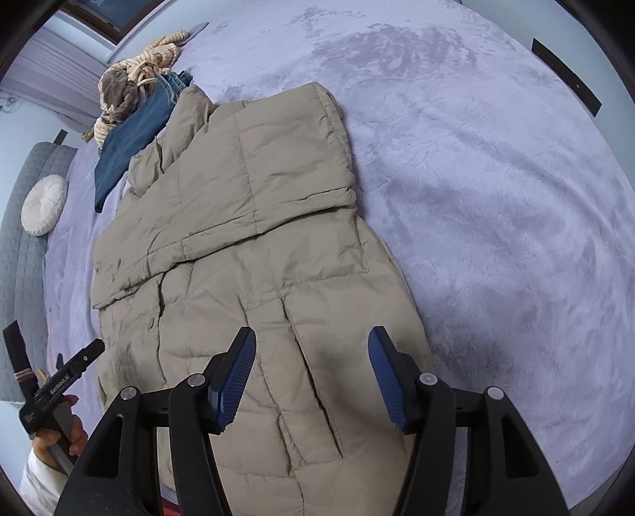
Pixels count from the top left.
### Where along the depth axis is the surface at <431, 389>, counting from the camera? (Unit: mm) Roughly is fine. Number only.
66

### Please report the distance between the lens and the surface at <289, 330>. (Unit: mm) Roughly is fine. Number only.
189

### how far is the surface at <410, 375> from the surface at <501, 347> in real life
(Unit: mm) Roughly is fine. Number only.
131

### What distance separates the surface at <431, 389> from the surface at <289, 330>? (Unit: mm) Roughly is fine. Number only.
136

